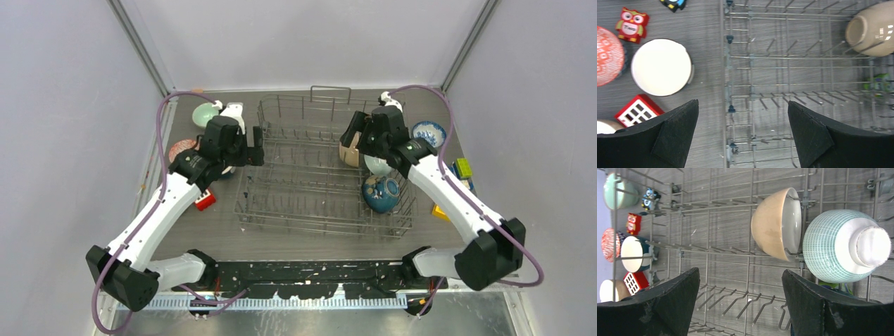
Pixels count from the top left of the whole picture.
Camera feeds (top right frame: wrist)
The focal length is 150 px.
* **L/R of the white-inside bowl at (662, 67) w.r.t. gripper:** left
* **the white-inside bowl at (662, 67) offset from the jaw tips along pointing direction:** 132 millimetres
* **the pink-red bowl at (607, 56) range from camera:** 289 millimetres
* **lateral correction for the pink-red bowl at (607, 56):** left
